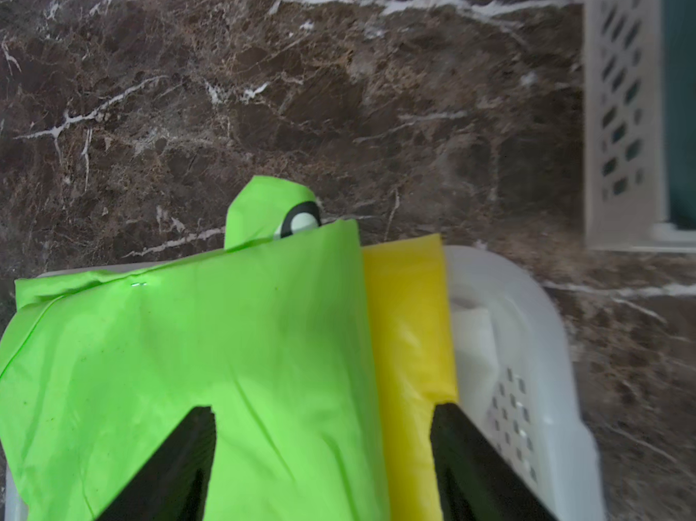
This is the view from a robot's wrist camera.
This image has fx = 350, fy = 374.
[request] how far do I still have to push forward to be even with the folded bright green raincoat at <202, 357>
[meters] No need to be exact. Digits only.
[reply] 0.04
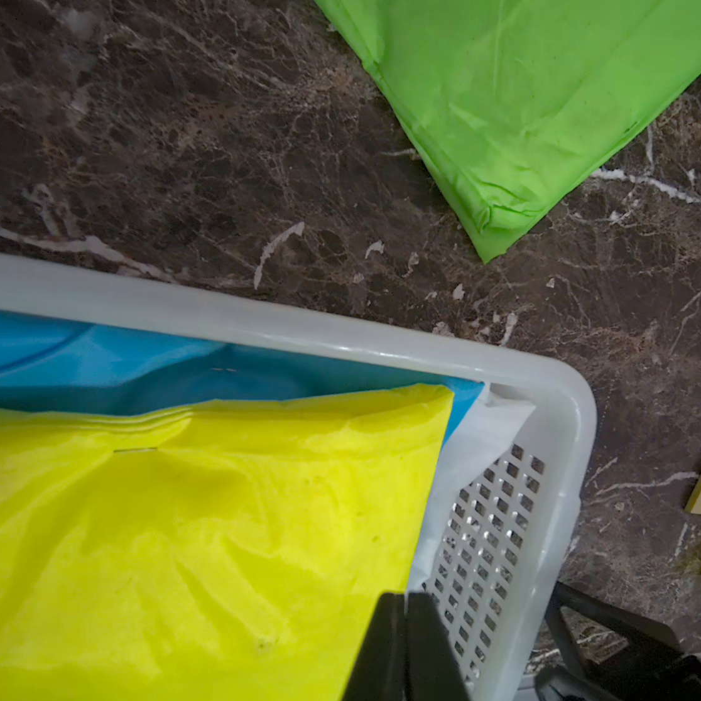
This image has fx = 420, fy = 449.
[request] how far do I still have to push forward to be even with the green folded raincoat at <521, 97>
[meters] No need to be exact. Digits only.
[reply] 0.20
